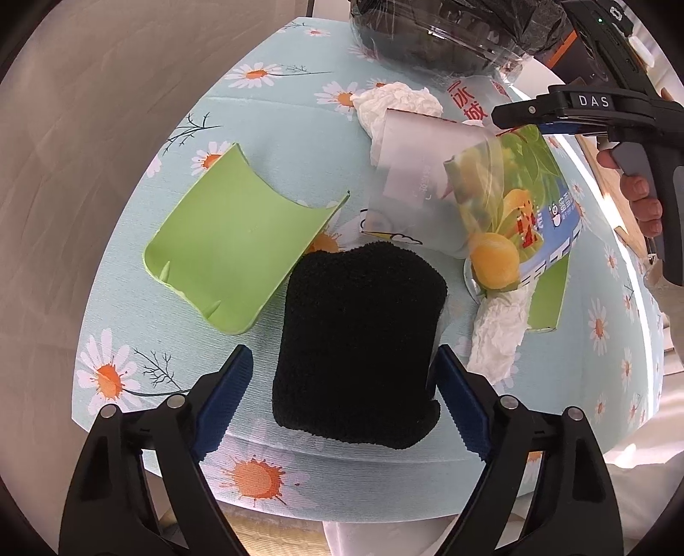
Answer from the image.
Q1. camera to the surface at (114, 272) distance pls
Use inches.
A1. 4.9 inches

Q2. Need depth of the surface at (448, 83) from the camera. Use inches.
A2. 8.8 inches

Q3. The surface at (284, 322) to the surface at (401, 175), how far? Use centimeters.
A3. 7.7 centimeters

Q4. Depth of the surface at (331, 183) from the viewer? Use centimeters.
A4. 16.6 centimeters

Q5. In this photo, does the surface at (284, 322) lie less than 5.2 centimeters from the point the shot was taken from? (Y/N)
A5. N

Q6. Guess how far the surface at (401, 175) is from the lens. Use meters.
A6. 0.102 meters

